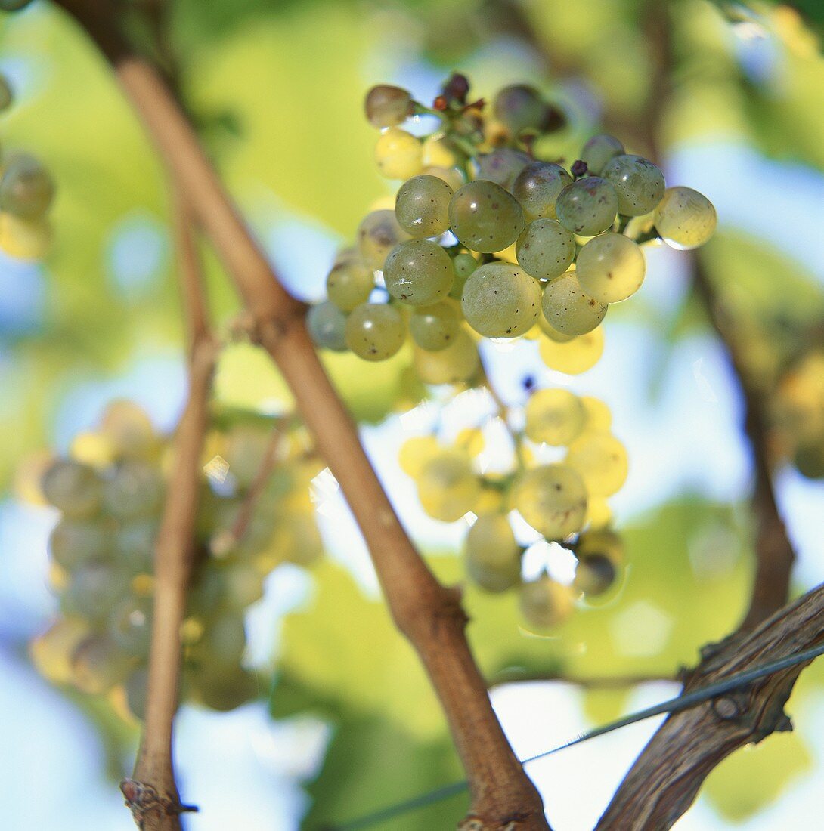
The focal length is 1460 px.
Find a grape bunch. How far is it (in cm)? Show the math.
Location: (126, 545)
Endpoints: (69, 684), (283, 421)
Size in pixels = √((283 - 69)² + (684 - 421)²) = 339 px
True size ≈ 7.9 cm
Depth = focal length · true size / size in pixels = 1460 · 7.9 / 339 = 34.0 cm
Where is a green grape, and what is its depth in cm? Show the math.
Location: (492, 554)
Endpoints: (486, 514), (498, 591)
Size in pixels = √((498 - 486)² + (591 - 514)²) = 78 px
True size ≈ 1.6 cm
Depth = focal length · true size / size in pixels = 1460 · 1.6 / 78 = 29.9 cm
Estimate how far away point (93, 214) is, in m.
0.43
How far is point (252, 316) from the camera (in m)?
0.30
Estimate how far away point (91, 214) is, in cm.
42.6
